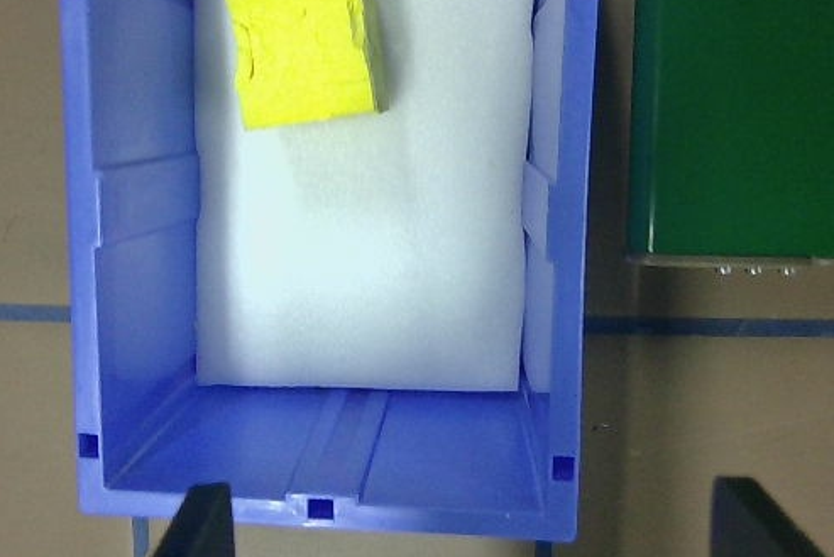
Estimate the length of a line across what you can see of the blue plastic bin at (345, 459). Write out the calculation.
Actual size ≈ 20.1 cm
Edges: (68, 176), (586, 176)
Size in the image = 586 - 68 = 518 px
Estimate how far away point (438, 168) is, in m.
0.399
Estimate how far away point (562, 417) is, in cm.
30.2
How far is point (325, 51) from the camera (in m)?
0.341
